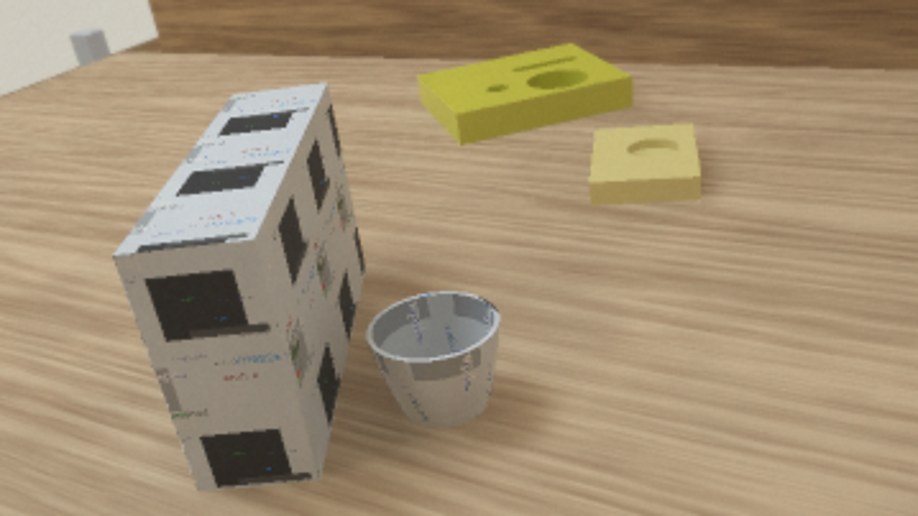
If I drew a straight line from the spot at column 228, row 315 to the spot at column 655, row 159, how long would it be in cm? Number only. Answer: 30.0
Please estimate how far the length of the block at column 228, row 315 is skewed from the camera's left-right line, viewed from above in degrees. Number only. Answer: 89
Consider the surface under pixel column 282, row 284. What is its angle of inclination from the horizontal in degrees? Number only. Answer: 90
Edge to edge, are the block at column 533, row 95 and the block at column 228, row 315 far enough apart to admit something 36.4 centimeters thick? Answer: No
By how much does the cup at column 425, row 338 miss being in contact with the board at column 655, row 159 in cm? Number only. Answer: 16.6
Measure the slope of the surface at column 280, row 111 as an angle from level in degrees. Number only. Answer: 0
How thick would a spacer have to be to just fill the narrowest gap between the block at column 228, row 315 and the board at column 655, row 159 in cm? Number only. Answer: 13.0
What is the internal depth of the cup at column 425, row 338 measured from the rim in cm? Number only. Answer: 3.3
